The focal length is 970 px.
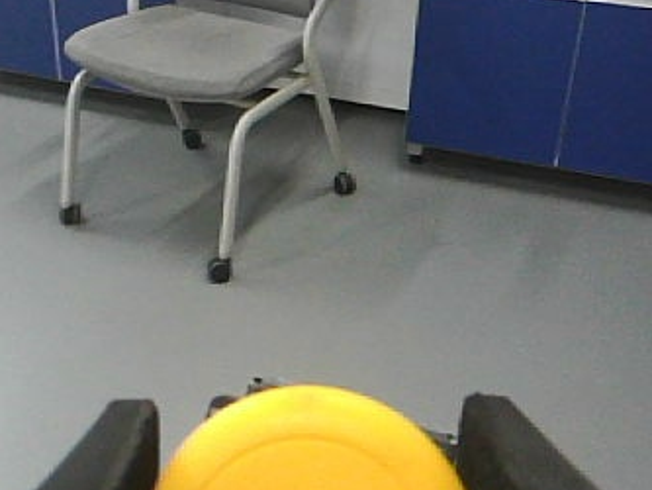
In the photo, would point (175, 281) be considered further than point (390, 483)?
Yes

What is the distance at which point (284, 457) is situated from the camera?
0.101 metres

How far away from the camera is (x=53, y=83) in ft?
10.102

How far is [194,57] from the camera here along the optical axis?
2.066 metres

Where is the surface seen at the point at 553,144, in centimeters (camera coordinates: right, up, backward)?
(57.2, 25.5, -245.6)

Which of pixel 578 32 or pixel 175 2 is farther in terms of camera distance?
pixel 175 2

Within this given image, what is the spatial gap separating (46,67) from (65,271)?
978 millimetres

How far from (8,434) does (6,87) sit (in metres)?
1.657

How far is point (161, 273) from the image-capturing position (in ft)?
6.970

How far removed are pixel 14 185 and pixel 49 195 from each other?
10.8 centimetres

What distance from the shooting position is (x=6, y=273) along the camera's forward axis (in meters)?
2.107

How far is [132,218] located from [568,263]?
1034 millimetres

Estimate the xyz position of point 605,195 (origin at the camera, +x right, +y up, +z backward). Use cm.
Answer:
(72.6, 13.0, -253.6)

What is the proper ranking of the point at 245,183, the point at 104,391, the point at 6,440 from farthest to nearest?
1. the point at 245,183
2. the point at 104,391
3. the point at 6,440

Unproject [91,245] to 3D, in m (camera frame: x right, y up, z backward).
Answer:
(-0.540, -0.002, -2.219)

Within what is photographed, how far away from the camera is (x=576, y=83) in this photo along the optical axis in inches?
92.94

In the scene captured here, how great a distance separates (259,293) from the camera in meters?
2.079

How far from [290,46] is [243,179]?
0.497 m

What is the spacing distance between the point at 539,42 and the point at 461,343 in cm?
82.7

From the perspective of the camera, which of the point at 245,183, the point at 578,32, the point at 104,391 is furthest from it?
the point at 245,183

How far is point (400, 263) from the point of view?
7.232ft

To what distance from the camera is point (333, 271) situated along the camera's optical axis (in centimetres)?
216.0

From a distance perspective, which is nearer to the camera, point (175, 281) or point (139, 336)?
point (139, 336)
